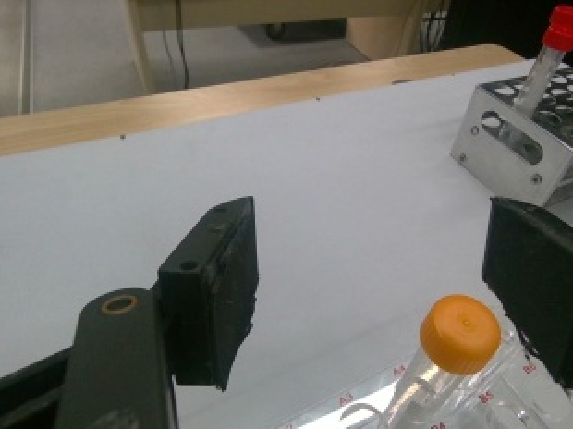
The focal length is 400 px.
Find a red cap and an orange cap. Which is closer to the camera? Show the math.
Red cap: at (560, 37), depth ≈ 27.4 cm
Orange cap: at (459, 326), depth ≈ 11.4 cm
Comparison: 11.4 < 27.4
Answer: orange cap
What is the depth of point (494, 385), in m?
0.22
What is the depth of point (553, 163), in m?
0.30
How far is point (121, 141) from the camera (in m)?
0.35
